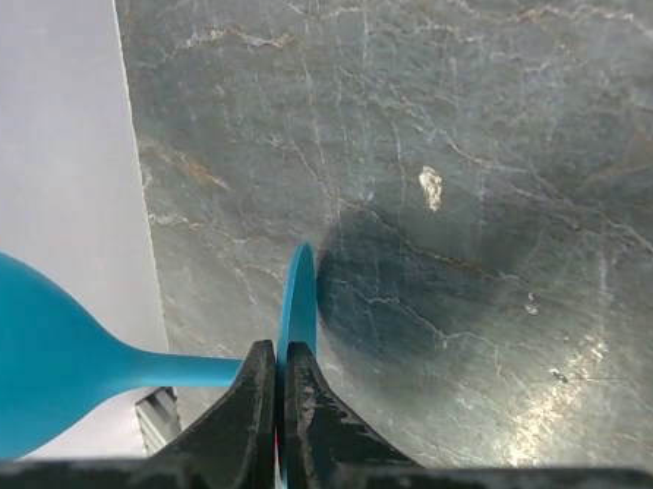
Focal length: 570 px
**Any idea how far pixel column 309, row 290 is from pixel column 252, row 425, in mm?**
94 mm

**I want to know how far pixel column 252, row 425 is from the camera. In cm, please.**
8.9 cm

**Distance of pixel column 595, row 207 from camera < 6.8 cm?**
no

